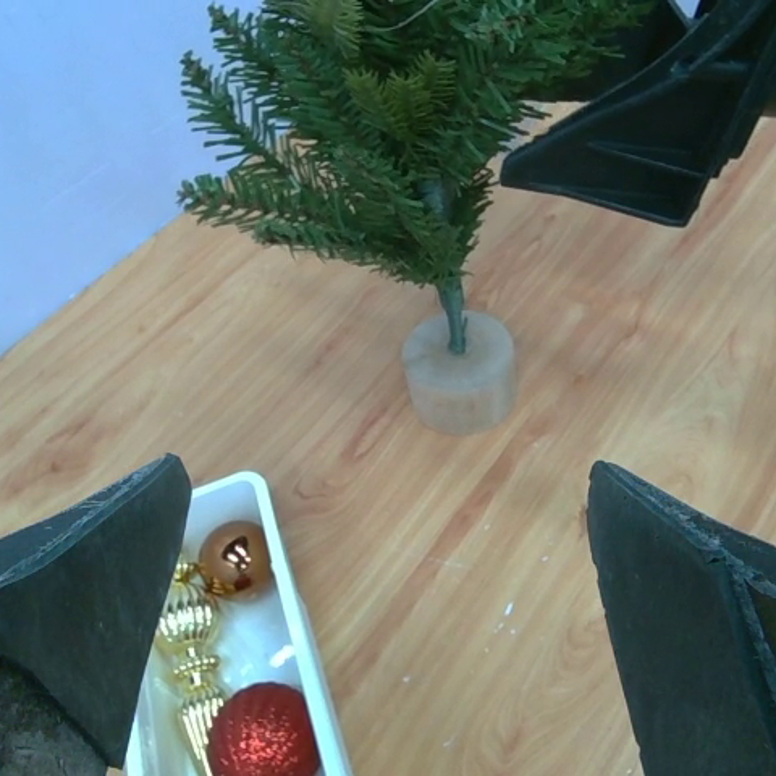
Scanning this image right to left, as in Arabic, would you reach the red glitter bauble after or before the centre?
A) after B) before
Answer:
A) after
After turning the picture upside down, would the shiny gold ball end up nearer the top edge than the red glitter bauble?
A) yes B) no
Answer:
B) no
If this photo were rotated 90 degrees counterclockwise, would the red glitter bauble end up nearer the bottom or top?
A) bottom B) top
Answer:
A) bottom
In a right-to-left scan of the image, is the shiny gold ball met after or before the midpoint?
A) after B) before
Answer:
A) after
